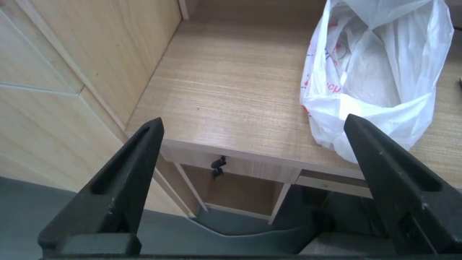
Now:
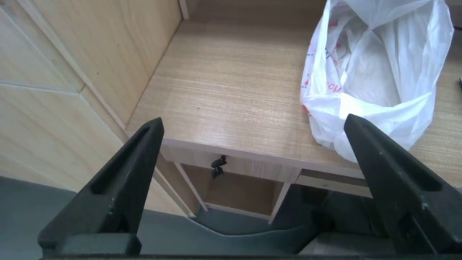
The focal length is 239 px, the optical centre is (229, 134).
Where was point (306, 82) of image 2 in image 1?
[306, 83]
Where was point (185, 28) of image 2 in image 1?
[184, 28]
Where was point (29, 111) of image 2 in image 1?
[29, 112]
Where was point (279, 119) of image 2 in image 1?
[279, 120]
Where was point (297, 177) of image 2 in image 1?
[297, 177]
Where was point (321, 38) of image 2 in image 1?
[321, 39]
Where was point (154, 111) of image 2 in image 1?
[154, 111]
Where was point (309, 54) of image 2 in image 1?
[309, 54]
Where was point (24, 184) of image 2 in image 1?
[24, 184]
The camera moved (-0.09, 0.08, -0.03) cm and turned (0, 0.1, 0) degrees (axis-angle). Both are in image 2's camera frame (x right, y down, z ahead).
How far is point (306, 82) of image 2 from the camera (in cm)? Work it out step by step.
In image 1: (306, 83)
Lens distortion: small
Corrected for the turn = (306, 83) rotated by (0, -0.1, 0) degrees = (306, 83)
Disparity in y = 83 - 82 = 1 px, too small to triangulate
Estimated depth ≈ 37.8 cm
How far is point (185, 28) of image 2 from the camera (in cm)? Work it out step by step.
In image 1: (184, 28)
Lens distortion: small
Corrected for the turn = (184, 28) rotated by (0, -0.1, 0) degrees = (184, 28)
Disparity in x = 184 - 185 = -1 px, too small to triangulate
Estimated depth ≈ 54.3 cm
